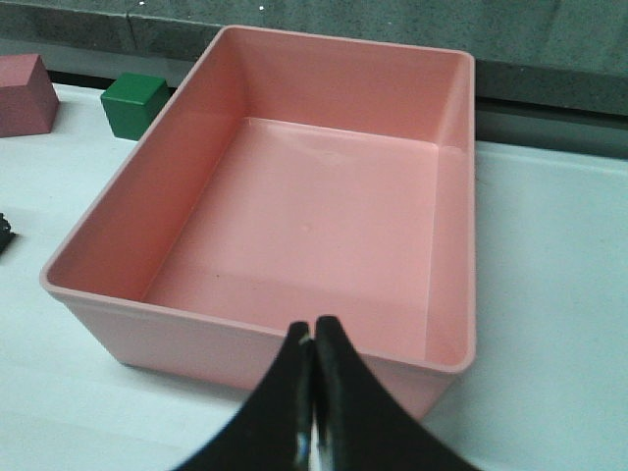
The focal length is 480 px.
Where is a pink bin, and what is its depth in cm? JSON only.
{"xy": [297, 188], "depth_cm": 46.3}
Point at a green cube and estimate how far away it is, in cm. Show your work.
Location: (135, 97)
Opposite edges: (112, 128), (149, 76)
Apparent span = √((149 - 112)² + (128 - 76)²) = 64 px
Real span ≈ 6.6 cm
Depth = focal length × real span / apparent span = 480 × 6.6 / 64 = 49.5 cm
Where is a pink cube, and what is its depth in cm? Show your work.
Location: (29, 102)
Opposite edges: (29, 54), (29, 133)
Apparent span = 133 - 54 = 79 px
Real span ≈ 8.1 cm
Depth = focal length × real span / apparent span = 480 × 8.1 / 79 = 49.2 cm
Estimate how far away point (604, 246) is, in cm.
42.6
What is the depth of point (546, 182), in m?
0.481
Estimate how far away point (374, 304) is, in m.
0.377
